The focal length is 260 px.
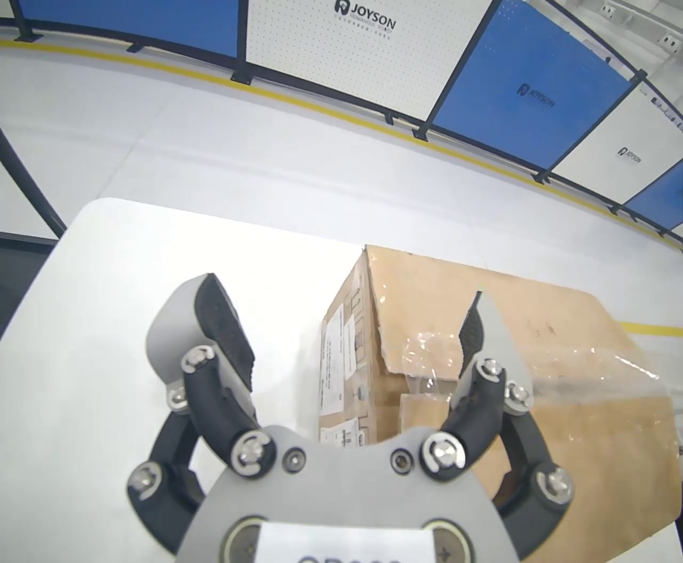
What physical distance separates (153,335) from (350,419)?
0.155 meters

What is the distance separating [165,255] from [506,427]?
0.389 m

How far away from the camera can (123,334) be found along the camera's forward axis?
0.268 metres

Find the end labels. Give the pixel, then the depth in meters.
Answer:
(340, 353), 0.240 meters

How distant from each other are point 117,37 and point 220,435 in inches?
105.47

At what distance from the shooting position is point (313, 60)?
173.3cm

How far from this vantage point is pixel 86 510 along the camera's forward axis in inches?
7.57

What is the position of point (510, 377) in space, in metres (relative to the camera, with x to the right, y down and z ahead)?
(0.053, 0.031, 0.081)

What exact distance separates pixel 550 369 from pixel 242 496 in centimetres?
23.8

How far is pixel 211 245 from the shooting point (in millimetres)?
353

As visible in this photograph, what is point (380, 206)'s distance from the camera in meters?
1.523

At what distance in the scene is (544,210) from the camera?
2267 mm

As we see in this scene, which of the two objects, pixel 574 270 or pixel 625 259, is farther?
pixel 625 259

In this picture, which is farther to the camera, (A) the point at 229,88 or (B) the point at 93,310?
(A) the point at 229,88

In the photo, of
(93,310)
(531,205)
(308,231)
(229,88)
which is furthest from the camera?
(531,205)

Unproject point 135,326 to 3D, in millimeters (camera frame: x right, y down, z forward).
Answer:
(-238, 50, 276)

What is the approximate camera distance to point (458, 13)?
152.1 cm

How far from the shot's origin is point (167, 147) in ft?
4.051
